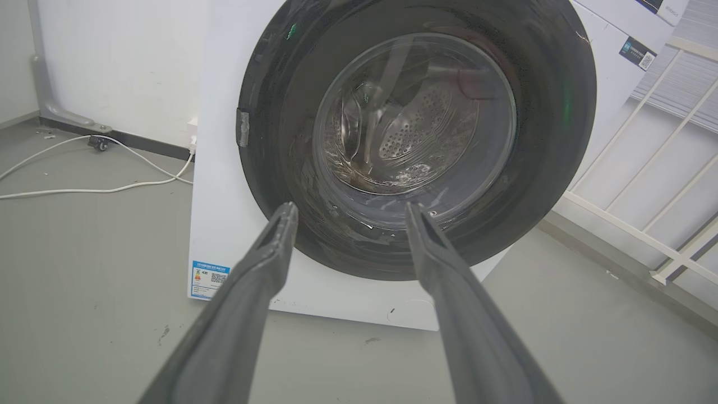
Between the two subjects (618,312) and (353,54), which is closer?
(353,54)

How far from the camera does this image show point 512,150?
425 millimetres

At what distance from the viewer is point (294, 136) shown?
0.401m

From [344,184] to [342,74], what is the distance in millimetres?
189

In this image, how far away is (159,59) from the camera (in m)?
0.873

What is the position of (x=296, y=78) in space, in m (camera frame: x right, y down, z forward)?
(-0.080, -0.149, 0.352)

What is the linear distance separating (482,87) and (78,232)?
3.168 feet

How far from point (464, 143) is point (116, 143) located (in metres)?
1.224

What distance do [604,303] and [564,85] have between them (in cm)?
133.5

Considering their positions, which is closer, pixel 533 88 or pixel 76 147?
pixel 533 88

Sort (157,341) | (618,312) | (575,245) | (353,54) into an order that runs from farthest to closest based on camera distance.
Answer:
(575,245), (618,312), (157,341), (353,54)

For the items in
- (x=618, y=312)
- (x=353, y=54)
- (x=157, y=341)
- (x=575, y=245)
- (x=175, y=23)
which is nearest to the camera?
(x=353, y=54)

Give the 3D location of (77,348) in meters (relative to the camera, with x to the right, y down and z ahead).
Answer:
(-0.516, 0.283, 0.465)

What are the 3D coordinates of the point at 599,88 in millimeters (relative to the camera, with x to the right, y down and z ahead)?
(379, -166, 416)

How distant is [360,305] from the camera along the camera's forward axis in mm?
647

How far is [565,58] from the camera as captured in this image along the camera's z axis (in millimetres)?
341

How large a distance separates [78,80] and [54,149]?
0.249 meters

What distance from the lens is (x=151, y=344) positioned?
0.517m

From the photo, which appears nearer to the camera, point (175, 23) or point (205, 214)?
point (205, 214)

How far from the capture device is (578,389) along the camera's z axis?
2.449ft

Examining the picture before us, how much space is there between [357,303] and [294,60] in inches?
20.82

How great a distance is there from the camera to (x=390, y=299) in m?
0.643

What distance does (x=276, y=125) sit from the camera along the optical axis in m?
0.380
